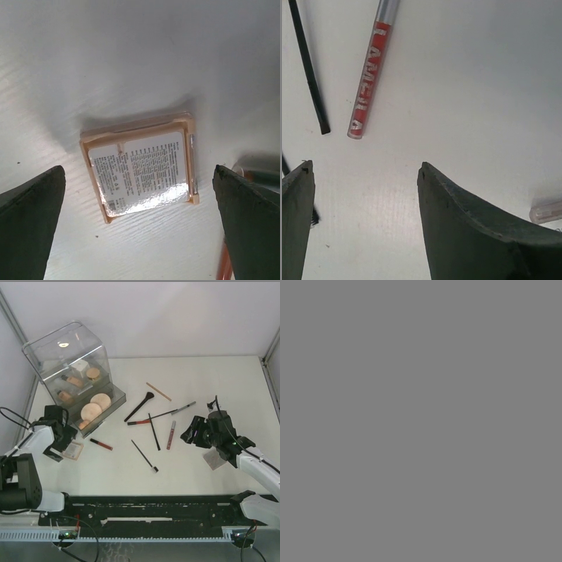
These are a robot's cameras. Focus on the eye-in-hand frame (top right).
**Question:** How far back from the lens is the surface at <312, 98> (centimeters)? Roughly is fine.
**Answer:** 26 cm or so.

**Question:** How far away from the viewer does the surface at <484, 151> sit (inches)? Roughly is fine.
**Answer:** Somewhere near 9 in.

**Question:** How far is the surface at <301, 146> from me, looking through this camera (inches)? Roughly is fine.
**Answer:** Roughly 11 in from the viewpoint.

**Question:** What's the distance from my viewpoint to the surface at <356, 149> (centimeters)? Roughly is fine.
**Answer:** 26 cm, roughly.

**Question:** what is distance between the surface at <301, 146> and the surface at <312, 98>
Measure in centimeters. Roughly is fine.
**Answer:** Best guess: 5 cm.

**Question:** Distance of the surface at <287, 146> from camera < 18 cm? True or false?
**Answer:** false

